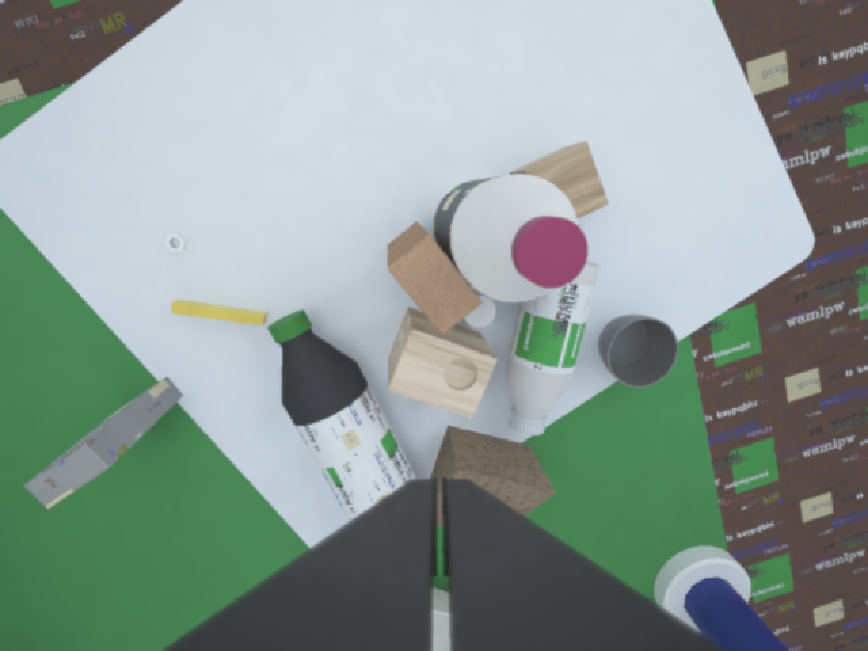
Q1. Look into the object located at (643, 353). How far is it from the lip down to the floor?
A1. Around 3.4 cm

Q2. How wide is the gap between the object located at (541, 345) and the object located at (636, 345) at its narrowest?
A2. Around 2.0 cm

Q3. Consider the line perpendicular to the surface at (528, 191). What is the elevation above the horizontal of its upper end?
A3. Around 27°

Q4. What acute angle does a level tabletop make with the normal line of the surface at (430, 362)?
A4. Around 90°

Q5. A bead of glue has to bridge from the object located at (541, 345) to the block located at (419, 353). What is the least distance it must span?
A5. Around 2.3 cm

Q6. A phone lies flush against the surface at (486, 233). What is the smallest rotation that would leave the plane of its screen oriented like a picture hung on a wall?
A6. Around 27°

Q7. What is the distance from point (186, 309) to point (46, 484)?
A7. Around 14.4 cm

